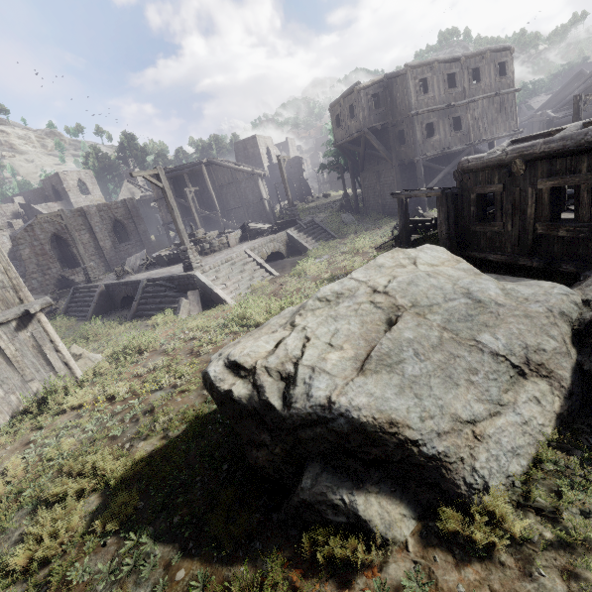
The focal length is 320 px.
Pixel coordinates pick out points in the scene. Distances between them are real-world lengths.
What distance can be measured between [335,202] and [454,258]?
129 feet

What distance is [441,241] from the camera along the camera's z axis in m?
11.4

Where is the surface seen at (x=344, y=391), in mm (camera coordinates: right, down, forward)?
(607, 1187, 3939)

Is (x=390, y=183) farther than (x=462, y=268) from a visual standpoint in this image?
Yes

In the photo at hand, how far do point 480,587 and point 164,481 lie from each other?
464cm

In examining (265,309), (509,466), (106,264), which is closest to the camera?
(509,466)

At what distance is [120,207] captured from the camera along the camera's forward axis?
125 feet

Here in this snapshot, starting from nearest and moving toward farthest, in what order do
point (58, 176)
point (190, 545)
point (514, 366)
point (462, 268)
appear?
point (190, 545)
point (514, 366)
point (462, 268)
point (58, 176)

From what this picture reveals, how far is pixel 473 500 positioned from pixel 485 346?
2076 mm

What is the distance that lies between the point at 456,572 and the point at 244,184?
39.1 m

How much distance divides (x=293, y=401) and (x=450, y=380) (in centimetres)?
216

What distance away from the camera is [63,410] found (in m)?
8.60

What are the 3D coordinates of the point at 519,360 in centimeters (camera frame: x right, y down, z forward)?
(331, 96, 465)

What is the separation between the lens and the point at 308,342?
484 centimetres

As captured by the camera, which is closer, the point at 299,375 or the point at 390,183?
the point at 299,375

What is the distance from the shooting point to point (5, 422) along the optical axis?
28.5ft

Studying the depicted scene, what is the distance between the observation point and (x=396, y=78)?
21.7 m

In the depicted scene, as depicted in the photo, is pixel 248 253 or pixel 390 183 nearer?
pixel 248 253

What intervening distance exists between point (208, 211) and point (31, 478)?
36.2 meters

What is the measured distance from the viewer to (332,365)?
14.4ft

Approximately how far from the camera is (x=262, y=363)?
15.2 ft

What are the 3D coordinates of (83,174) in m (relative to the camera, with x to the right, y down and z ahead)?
(-38.09, -21.90, 57.61)

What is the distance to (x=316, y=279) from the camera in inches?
564
